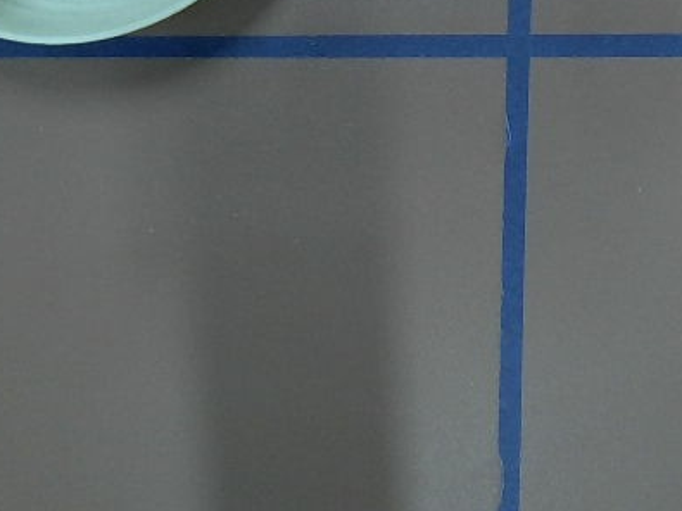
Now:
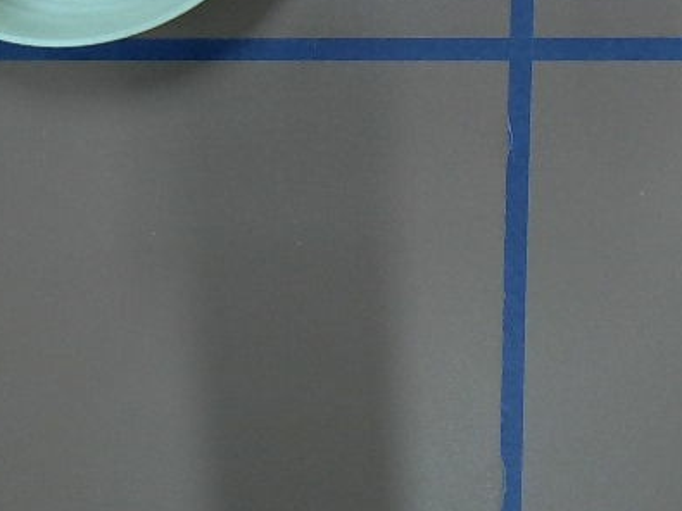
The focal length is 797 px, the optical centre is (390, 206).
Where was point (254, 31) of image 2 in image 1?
[252, 29]
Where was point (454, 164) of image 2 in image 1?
[452, 161]
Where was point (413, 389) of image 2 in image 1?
[411, 386]
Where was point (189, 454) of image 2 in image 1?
[187, 452]
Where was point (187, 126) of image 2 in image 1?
[185, 124]
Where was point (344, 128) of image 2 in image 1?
[342, 125]
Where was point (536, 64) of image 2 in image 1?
[534, 61]
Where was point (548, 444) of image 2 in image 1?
[546, 441]
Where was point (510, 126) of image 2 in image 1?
[508, 123]
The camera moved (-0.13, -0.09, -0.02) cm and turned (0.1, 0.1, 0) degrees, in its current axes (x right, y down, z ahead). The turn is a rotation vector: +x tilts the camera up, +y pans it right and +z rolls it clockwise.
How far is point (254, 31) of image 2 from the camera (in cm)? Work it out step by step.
Match in image 1: (252, 29)
Lens distortion: small
Without the rotation = (252, 29) rotated by (-0.1, -0.1, 0) degrees = (251, 30)
Disparity in x = 251 - 254 = -3 px, too small to triangulate
Estimated depth ~ 36.4 cm
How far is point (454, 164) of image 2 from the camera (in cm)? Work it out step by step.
Match in image 1: (452, 161)
Lens distortion: small
Without the rotation = (452, 161) rotated by (-0.1, -0.1, 0) degrees = (451, 162)
Disparity in x = 451 - 454 = -3 px, too small to triangulate
Estimated depth ~ 35.8 cm
